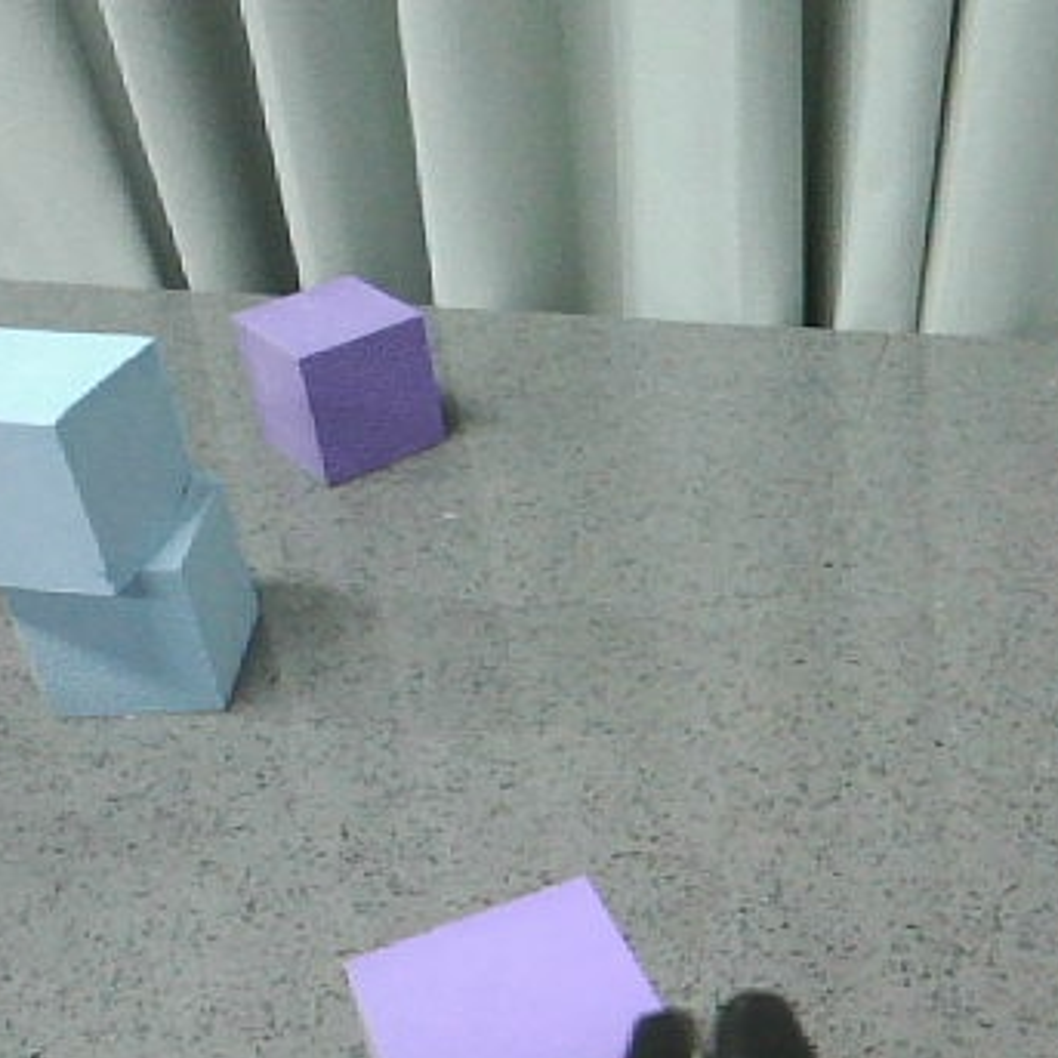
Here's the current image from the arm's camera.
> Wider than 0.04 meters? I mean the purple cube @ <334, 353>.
yep
